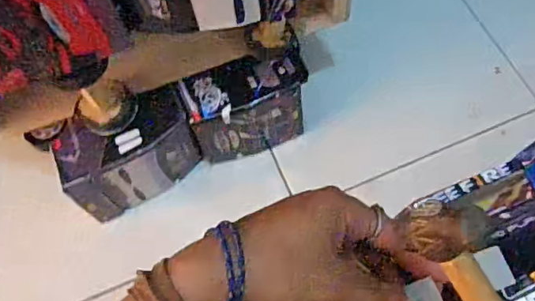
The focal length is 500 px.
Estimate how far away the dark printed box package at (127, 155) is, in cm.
62.7
